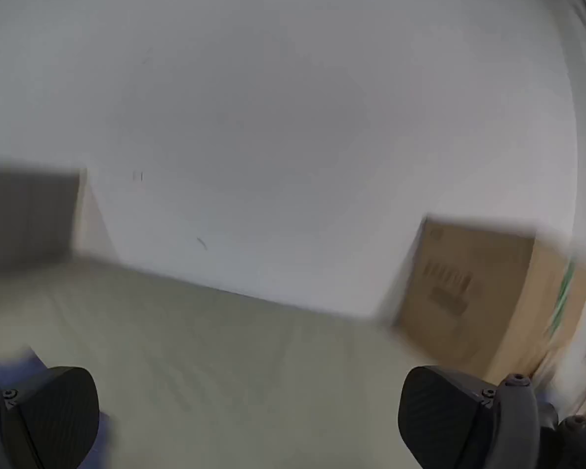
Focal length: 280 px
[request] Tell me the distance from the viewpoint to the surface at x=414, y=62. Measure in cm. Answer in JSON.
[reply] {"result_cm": 110.9}
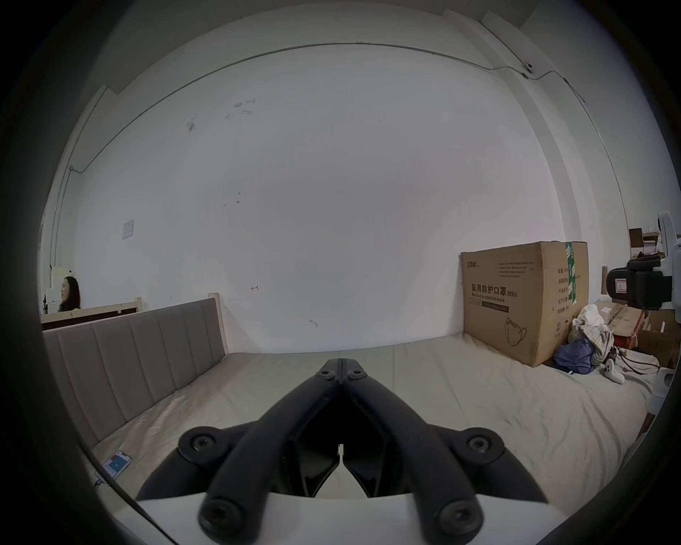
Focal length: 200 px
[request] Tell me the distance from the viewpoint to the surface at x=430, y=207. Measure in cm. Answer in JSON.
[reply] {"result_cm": 110.3}
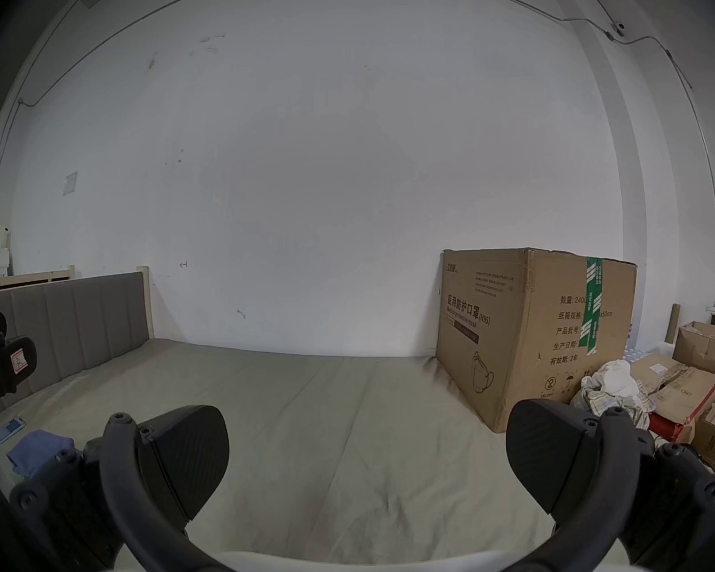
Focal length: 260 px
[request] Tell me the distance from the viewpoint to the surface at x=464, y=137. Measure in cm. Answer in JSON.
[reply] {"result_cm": 103.7}
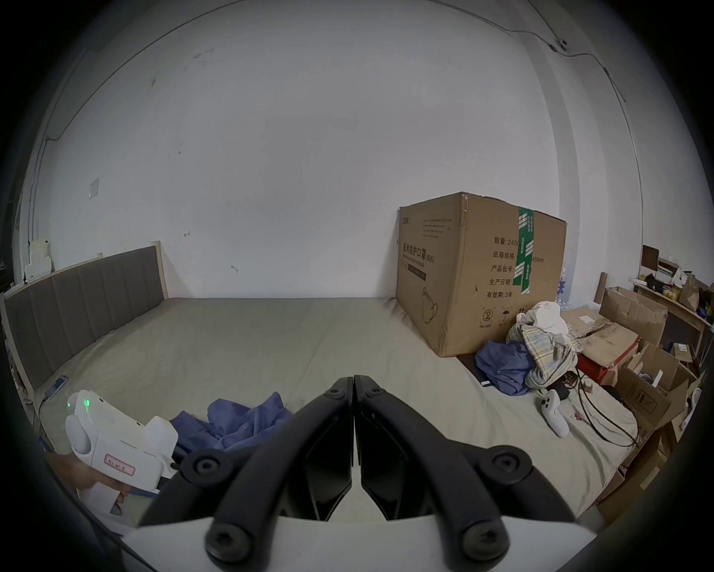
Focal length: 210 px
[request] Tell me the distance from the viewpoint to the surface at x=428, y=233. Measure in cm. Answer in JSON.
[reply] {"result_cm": 71.6}
